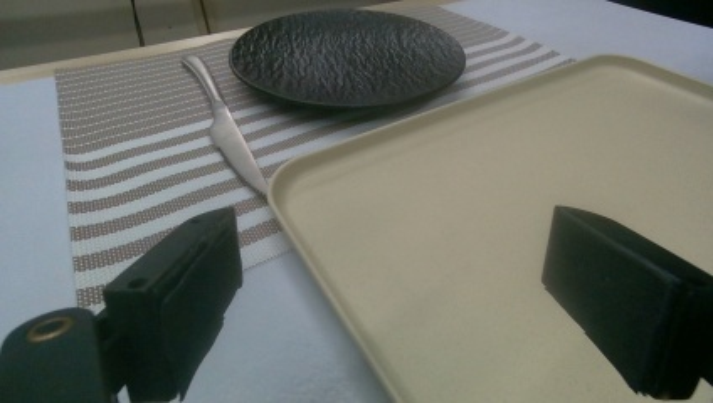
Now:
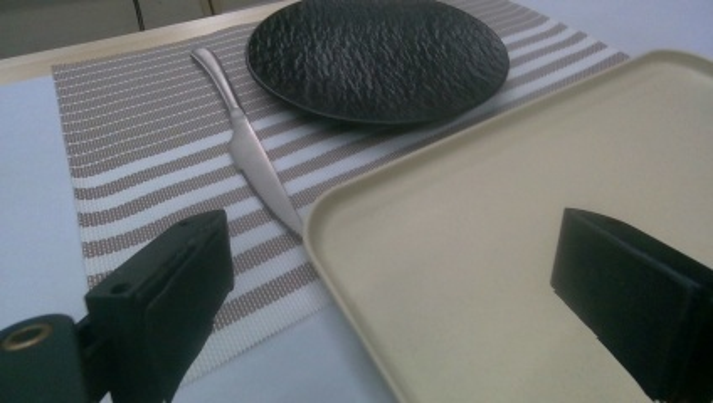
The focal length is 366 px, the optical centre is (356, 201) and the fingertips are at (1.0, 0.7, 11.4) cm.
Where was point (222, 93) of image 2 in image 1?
[207, 90]
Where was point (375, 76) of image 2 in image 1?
[346, 75]
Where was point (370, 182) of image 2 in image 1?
[334, 154]
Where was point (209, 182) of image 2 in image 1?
[188, 158]
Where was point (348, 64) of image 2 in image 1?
[323, 67]
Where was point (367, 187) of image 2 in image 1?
[330, 158]
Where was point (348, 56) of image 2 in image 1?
[323, 60]
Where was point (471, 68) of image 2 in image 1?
[432, 67]
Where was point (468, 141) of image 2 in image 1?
[425, 124]
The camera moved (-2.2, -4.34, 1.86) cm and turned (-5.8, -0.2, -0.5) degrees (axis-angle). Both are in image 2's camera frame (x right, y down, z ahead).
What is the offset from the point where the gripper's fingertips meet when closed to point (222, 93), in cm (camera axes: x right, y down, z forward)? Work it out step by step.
Match in image 1: (207, 90)
Lens distortion: small
Corrected for the turn = (207, 90) rotated by (5.8, 0.2, 0.5) degrees = (204, 47)
Parallax in y = 47 − 93 = -46 px
Pixels from centre = 47 − 201 = -154 px
Depth = (focal length × move down − pixels from centre × move ahead) / parallax = (366 × (-4.34) − (-154) × 1.86) / (-46) = (-1588.44 − (-286.44)) / (-46) = -1302 / (-46) = 28.3 cm
Right of the camera = (x − centre x) × depth / focal length = (222 − 356) × 28.3 / 366 = -10.4 cm
Down from the camera = (y − centre y) × depth / focal length = (93 − 201) × 28.3 / 366 = -8.4 cm
Offset = (right, down, depth) − fingertips = (-10.4, -8.4, 28.3) − (1.0, 0.7, 11.4) = (-11.4, -9.1, 16.9) cm
Is that point where the fingertips would close? no
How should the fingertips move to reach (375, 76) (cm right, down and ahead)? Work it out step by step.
Match in image 1: (346, 75)
Lens distortion: small
Corrected for the turn = (346, 75) rotated by (5.8, 0.2, 0.5) degrees = (348, 32)
Parallax in y = 32 − 76 = -44 px
Pixels from centre = 32 − 201 = -169 px
Depth = (focal length × move down − pixels from centre × move ahead) / parallax = (366 × (-4.34) − (-169) × 1.86) / (-44) = (-1588.44 − (-314.34)) / (-44) = -1274.1 / (-44) = 29.0 cm
Right of the camera = (x − centre x) × depth / focal length = (375 − 356) × 29.0 / 366 = 1.5 cm
Down from the camera = (y − centre y) × depth / focal length = (76 − 201) × 29.0 / 366 = -9.9 cm
Offset = (right, down, depth) − fingertips = (1.5, -9.9, 29.0) − (1.0, 0.7, 11.4) = (0.5, -10.6, 17.6) cm
Is that point where the fingertips would close? no
